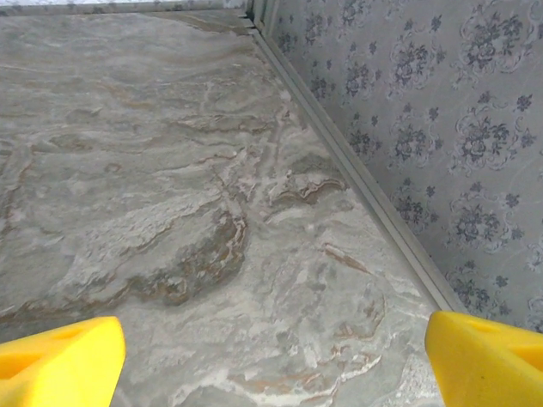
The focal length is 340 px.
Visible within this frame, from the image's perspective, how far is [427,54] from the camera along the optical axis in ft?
1.112

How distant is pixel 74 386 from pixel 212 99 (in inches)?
14.71

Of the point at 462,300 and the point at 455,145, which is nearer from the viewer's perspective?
the point at 455,145

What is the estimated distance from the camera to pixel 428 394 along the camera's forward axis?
0.272 m

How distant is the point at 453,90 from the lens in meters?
0.325

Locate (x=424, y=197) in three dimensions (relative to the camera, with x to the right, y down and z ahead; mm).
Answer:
(178, -8, 390)

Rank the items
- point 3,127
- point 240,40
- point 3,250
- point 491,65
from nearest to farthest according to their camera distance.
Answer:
1. point 3,250
2. point 491,65
3. point 3,127
4. point 240,40

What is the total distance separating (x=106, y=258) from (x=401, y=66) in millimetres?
356

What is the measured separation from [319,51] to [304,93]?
6.4 cm

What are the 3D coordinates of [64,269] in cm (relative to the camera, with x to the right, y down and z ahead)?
(-16.5, 5.3, 26.6)

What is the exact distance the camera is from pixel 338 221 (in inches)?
13.66

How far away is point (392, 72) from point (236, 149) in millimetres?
200

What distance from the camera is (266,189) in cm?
35.0

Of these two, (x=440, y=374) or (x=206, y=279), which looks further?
(x=206, y=279)

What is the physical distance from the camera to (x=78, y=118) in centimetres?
34.9

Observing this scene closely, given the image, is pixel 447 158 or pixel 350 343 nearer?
pixel 350 343

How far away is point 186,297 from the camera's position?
275 millimetres

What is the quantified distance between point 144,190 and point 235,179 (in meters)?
0.090

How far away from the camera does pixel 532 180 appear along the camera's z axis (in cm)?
28.4

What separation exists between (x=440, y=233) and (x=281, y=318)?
0.721 ft

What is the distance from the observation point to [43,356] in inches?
2.72

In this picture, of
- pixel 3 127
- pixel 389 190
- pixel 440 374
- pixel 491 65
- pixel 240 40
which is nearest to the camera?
pixel 440 374

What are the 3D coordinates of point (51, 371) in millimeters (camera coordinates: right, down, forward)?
(-44, 33, 66)
